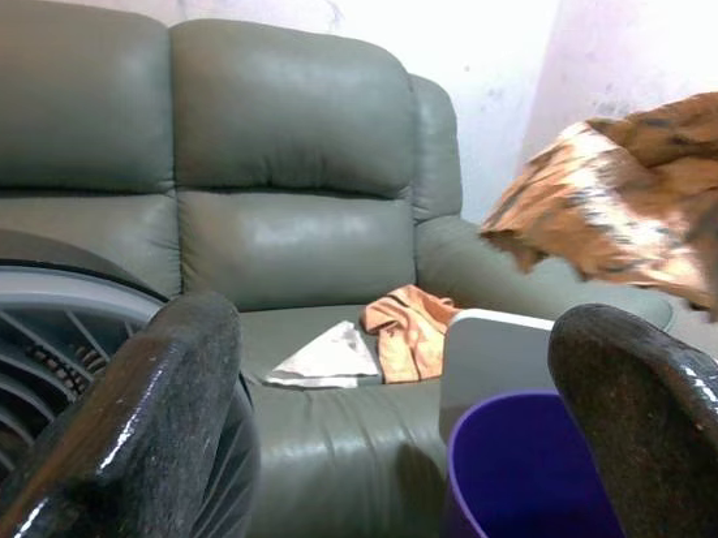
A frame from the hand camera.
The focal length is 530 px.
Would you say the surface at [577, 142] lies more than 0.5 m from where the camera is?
No.
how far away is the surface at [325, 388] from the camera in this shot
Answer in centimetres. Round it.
Somewhere near 87 cm.
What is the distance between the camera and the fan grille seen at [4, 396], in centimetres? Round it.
Somewhere near 21 cm.
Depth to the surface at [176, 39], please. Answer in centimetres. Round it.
It's roughly 107 cm from the lens.
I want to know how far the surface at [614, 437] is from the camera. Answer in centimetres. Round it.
Depth: 8 cm.
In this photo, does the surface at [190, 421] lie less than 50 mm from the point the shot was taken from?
No.
